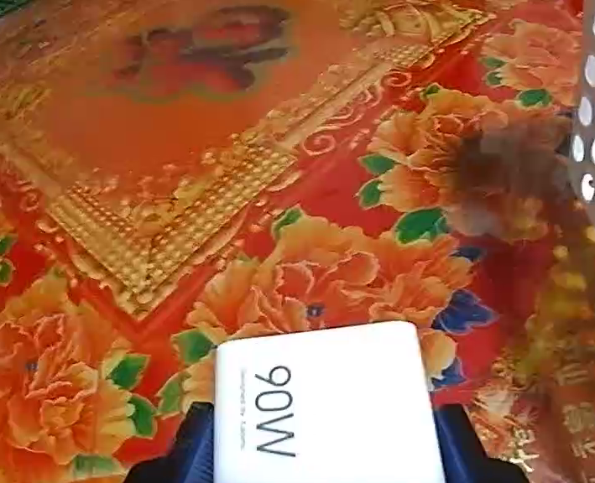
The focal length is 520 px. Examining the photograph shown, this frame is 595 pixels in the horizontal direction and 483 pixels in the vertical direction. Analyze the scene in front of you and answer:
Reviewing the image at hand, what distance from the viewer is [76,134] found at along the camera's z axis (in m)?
0.259

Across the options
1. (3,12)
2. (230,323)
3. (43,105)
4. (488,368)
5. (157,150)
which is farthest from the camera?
(3,12)

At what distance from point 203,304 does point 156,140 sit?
105 millimetres

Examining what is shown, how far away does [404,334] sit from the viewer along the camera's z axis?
0.367ft

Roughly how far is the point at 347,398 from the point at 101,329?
0.105 m

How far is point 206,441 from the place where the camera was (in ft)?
0.339

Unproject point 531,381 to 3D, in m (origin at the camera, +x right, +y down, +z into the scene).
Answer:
(0.068, 0.040, 0.136)

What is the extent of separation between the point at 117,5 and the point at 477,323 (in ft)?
1.293

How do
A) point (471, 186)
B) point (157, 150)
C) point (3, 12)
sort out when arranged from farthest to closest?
point (3, 12), point (157, 150), point (471, 186)

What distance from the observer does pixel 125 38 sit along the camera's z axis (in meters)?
0.337

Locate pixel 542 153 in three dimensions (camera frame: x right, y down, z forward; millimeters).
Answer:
(102, -38, 198)

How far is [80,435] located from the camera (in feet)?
0.479

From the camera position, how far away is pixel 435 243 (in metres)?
0.175

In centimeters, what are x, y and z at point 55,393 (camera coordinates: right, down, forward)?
(-8.3, 5.0, 15.7)

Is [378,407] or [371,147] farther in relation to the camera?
[371,147]

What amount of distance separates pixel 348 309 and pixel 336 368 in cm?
5.5

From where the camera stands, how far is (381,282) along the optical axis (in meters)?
0.168

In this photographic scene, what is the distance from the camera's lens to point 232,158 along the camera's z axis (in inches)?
8.74

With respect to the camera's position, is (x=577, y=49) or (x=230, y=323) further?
(x=577, y=49)

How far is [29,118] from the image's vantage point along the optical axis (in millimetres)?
284

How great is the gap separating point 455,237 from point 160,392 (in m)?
0.112

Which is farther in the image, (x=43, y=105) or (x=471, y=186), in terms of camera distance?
(x=43, y=105)

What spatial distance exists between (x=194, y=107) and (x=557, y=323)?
0.197 meters
